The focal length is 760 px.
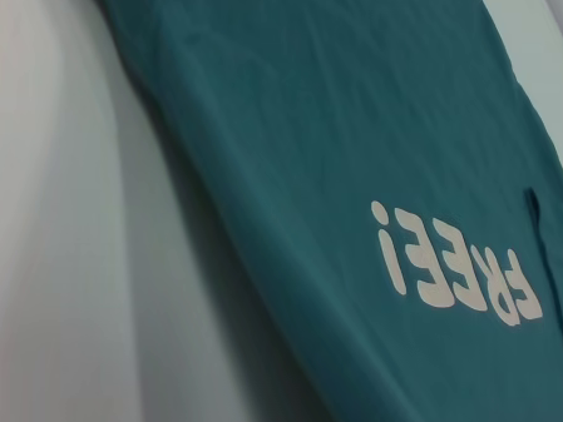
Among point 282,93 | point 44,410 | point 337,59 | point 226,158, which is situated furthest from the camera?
point 337,59

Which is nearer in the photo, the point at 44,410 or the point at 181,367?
the point at 44,410

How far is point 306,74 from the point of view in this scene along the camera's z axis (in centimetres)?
39.2

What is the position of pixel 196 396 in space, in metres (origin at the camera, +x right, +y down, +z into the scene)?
(-0.026, 0.056, 0.234)

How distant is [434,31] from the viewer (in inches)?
23.12

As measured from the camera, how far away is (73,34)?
26.9 cm

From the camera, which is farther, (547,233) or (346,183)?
(547,233)

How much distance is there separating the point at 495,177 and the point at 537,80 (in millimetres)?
308

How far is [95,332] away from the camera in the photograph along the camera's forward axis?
0.217m

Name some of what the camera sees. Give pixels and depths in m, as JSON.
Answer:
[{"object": "shirt", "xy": [314, 82], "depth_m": 0.394}]

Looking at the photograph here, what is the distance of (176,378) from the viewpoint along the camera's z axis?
23.1cm

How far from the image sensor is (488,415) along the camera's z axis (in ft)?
1.214

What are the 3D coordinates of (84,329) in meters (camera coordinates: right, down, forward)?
(-0.055, 0.033, 0.214)

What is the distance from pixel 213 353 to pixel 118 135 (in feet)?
0.265

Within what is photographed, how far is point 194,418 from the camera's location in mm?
230

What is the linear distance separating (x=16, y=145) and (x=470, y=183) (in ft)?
1.092

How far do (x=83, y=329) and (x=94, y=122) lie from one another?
77 millimetres

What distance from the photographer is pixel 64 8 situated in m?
0.272
